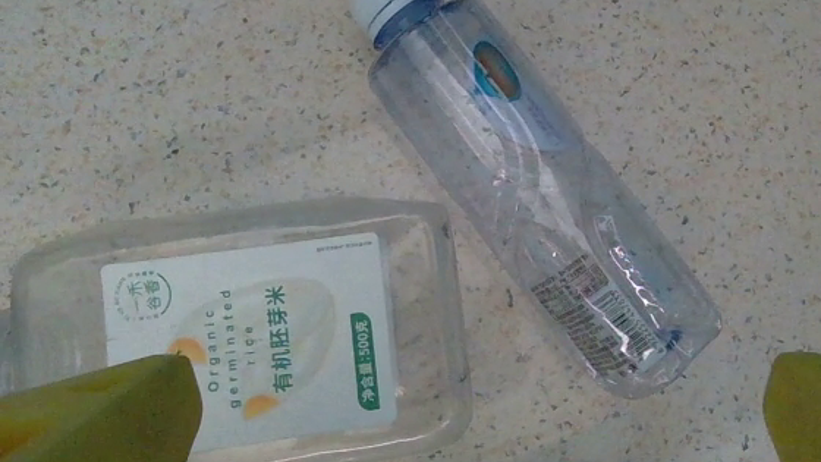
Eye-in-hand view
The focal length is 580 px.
Input: To put the white-capped bottle where the white label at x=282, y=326 is, should it go right or left in the photo?
a. right
b. left
Output: b
Input: For moving the white label to the white-capped bottle, state the direction in the image: up or down.
a. down
b. up
Output: b
